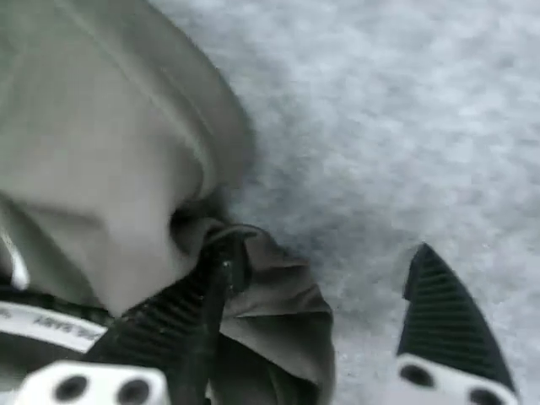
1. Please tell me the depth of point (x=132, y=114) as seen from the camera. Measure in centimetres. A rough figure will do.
Depth: 10 centimetres.
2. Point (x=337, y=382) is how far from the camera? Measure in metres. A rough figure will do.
Looks like 0.16 metres.
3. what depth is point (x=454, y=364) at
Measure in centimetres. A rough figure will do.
The camera is 8 centimetres from point (x=454, y=364).
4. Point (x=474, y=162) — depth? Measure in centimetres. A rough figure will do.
Somewhere near 10 centimetres.
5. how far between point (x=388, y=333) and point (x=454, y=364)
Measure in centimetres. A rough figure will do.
Just about 7 centimetres.
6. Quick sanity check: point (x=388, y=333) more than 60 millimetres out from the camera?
yes
